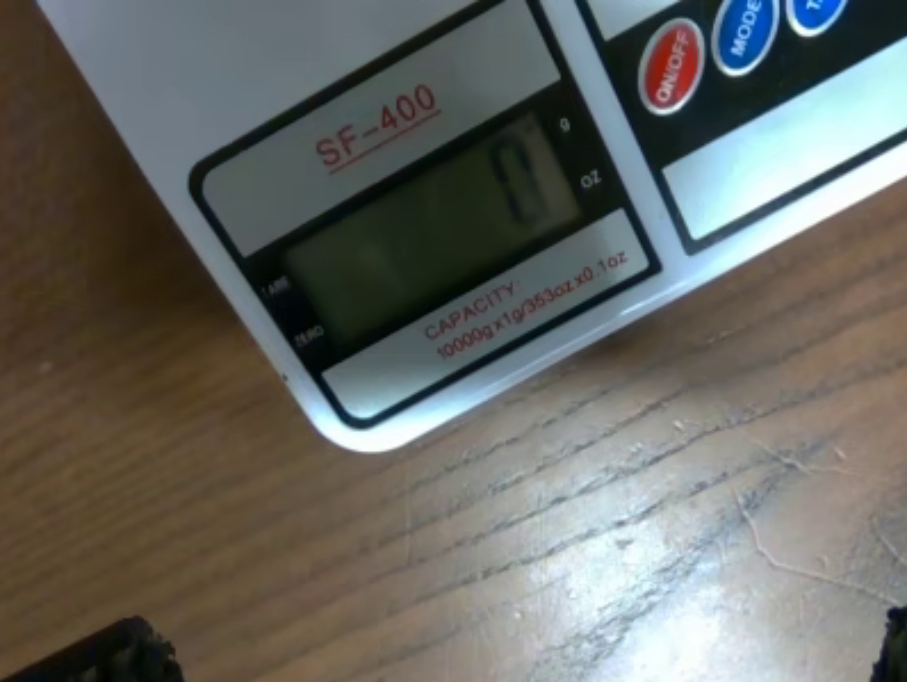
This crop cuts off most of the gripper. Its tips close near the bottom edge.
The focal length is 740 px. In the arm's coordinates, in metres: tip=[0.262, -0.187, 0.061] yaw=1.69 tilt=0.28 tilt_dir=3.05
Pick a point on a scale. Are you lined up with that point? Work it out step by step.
Scale: at (461, 174)
Spot straight below the gripper: (505, 500)
Offset right in the image ≈ -0.009 m
Offset up in the image ≈ 0.069 m
Image right, in the arm's axes = (cos(yaw), sin(yaw)) = (cos(1.69), sin(1.69)) = (-0.119, 0.993)
Image up, in the arm's axes = (-sin(yaw), cos(yaw)) = (-0.993, -0.119)
Move = offset right * image right + offset up * image up = -0.009 * (-0.119, 0.993) + 0.069 * (-0.993, -0.119) = (-0.067, -0.017) m
New position = tip + move = (0.262, -0.187) + (-0.067, -0.017) = (0.195, -0.204) m
Distance to move = sqrt((-0.067)^2 + (-0.017)^2) = 0.069 m
Lined up (within 0.02 m)? 0.069 >= 0.02, so no
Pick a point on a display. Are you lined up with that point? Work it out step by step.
Display: at (390, 261)
Spot straight below the gripper: (505, 500)
Offset right in the image ≈ -0.022 m
Offset up in the image ≈ 0.053 m
Image right, in the arm's axes = (cos(yaw), sin(yaw)) = (cos(1.69), sin(1.69)) = (-0.119, 0.993)
Image up, in the arm's axes = (-sin(yaw), cos(yaw)) = (-0.993, -0.119)
Move = offset right * image right + offset up * image up = -0.022 * (-0.119, 0.993) + 0.053 * (-0.993, -0.119) = (-0.050, -0.028) m
New position = tip + move = (0.262, -0.187) + (-0.050, -0.028) = (0.212, -0.215) m
Distance to move = sqrt((-0.050)^2 + (-0.028)^2) = 0.057 m
Lined up (within 0.02 m)? 0.057 >= 0.02, so no
